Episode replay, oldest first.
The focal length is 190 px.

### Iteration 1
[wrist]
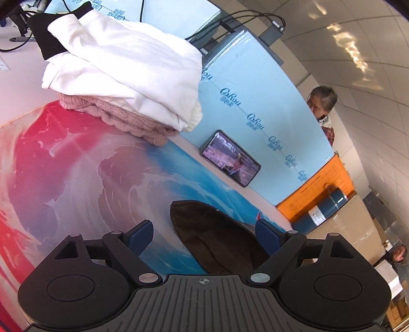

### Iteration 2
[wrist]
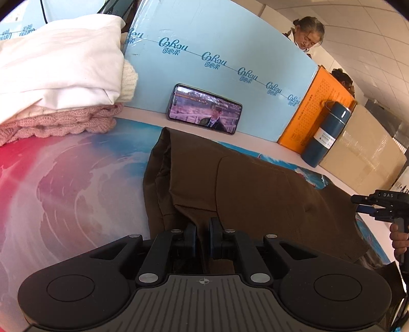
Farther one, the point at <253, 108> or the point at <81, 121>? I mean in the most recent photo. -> The point at <253, 108>.
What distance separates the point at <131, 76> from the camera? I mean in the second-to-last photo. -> About 0.19 m.
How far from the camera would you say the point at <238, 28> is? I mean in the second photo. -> About 0.29 m.
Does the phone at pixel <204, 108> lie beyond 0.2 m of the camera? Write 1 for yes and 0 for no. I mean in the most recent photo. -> 1
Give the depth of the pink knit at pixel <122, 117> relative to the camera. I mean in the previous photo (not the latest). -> About 0.24 m.
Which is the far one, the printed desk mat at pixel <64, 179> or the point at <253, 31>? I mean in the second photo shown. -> The point at <253, 31>.
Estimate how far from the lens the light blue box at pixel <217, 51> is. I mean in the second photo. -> About 0.32 m.
